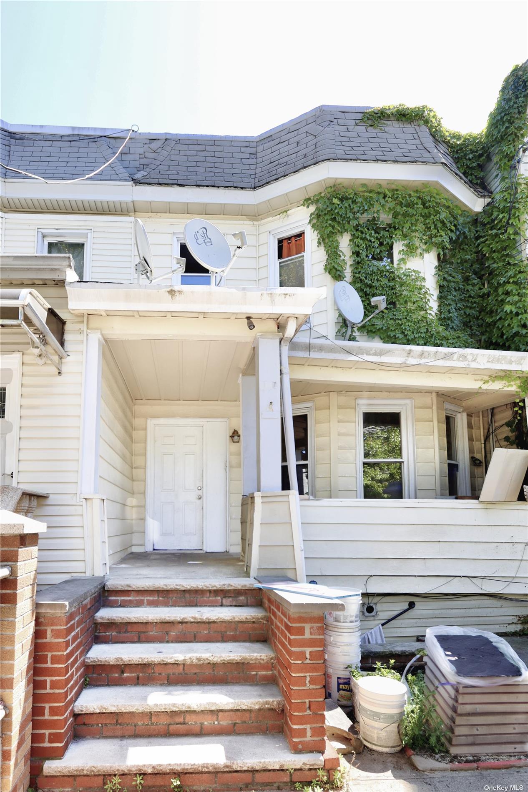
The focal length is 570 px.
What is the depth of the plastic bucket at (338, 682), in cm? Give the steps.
Opposite edges: (338, 667), (339, 705)
True size ≈ 30.9 cm
Size in the image = √((339 - 338)² + (705 - 667)²) = 38 px
Depth = focal length · true size / size in the image = 570 · 30.9 / 38 = 463.5 cm
